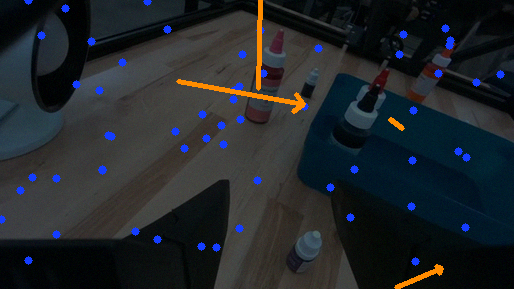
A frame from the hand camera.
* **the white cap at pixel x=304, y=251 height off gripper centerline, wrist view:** Down: 8.6 centimetres.
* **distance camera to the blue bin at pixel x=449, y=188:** 34.8 centimetres.
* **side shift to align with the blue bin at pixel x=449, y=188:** Right: 24.8 centimetres.
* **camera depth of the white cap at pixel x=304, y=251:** 19.7 centimetres.
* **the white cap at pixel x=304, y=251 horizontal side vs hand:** Right.
